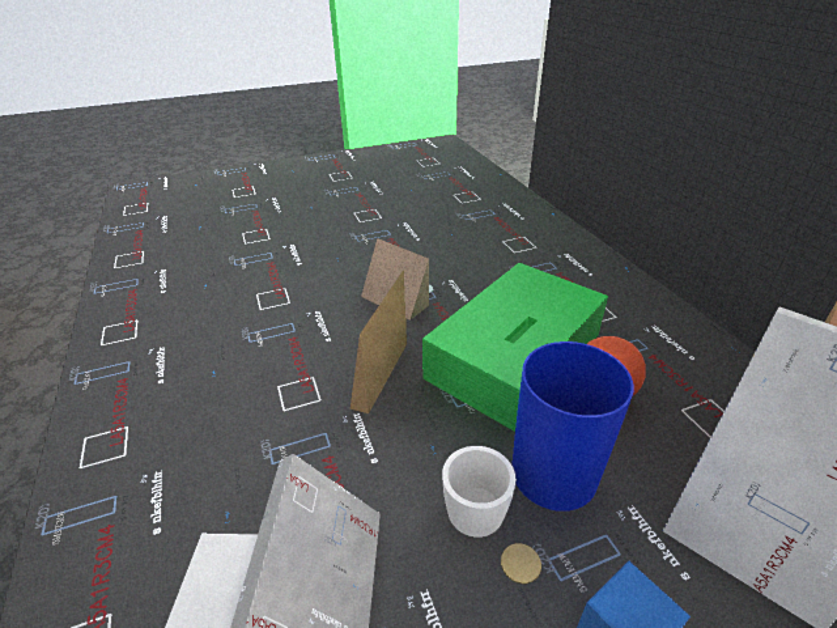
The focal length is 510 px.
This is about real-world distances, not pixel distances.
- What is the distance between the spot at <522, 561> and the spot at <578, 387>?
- Approx. 4.9 inches
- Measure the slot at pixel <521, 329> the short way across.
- Approx. 0.4 inches
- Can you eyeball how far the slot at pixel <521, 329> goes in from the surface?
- Approx. 0.3 inches
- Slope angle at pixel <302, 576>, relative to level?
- Approx. 52 degrees
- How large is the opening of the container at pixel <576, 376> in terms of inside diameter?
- Approx. 2.6 inches
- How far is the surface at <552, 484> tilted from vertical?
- Approx. 2 degrees
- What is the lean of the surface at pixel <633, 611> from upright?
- Approx. 90 degrees
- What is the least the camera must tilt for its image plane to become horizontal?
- Approx. 53 degrees
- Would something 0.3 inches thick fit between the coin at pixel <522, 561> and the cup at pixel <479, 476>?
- Yes
